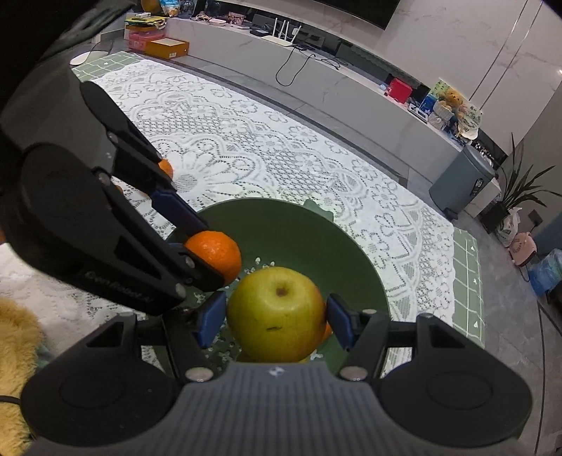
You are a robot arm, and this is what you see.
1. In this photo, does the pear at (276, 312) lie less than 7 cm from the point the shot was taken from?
no
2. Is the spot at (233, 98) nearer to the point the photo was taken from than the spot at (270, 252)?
no
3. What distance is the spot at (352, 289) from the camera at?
25 cm
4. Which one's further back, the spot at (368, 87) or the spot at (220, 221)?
the spot at (368, 87)
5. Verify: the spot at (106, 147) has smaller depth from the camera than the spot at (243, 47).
yes
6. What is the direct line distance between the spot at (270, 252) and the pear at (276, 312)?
16 cm
